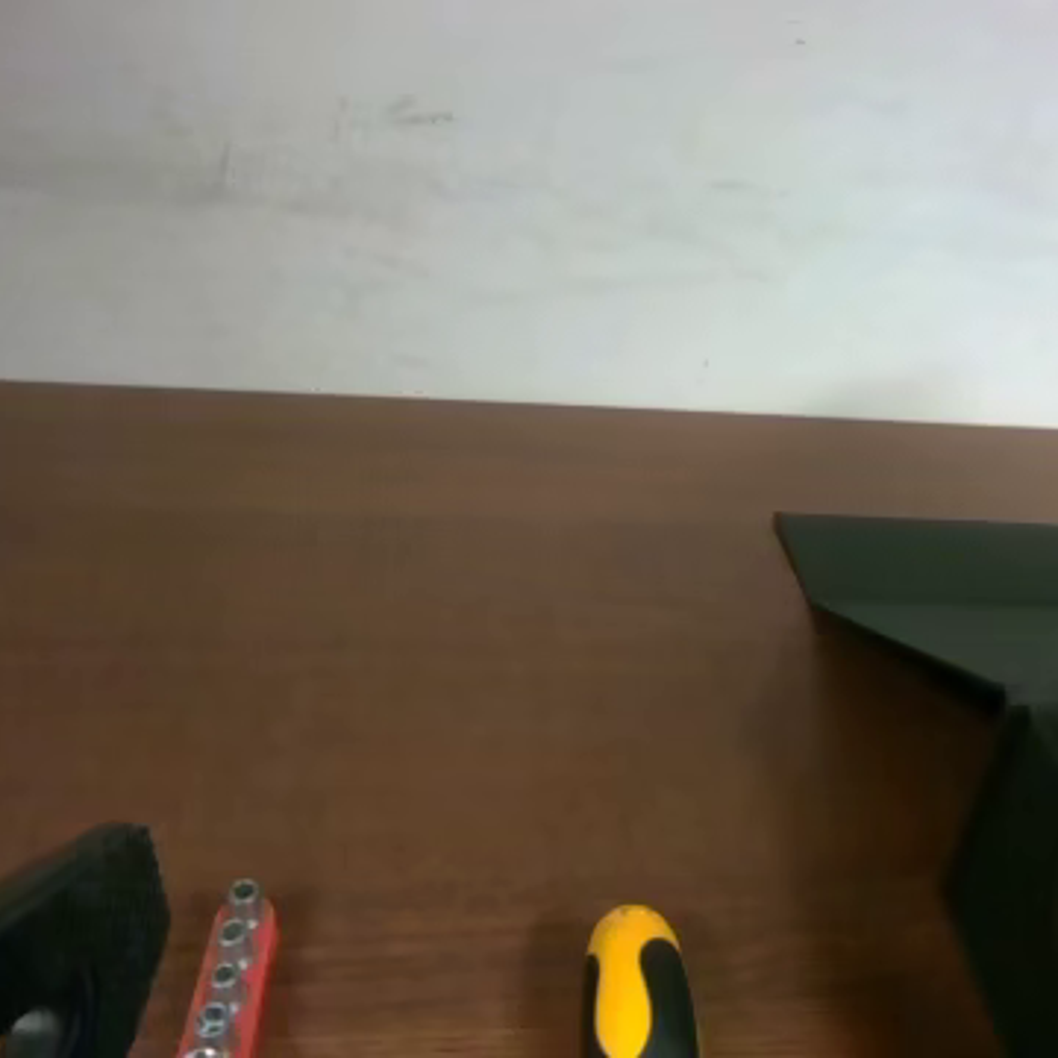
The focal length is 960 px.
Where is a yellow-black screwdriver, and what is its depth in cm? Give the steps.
Location: (639, 1003)
Edges: (586, 981), (686, 981)
Apparent size = 686 - 586 = 100 px
Real size: about 2.5 cm
Depth = focal length * real size / apparent size = 960 * 2.5 / 100 = 24.0 cm
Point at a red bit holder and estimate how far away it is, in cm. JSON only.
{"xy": [236, 971], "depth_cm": 24.9}
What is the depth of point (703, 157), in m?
0.56
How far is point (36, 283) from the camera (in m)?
0.56
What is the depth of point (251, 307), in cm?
58.1
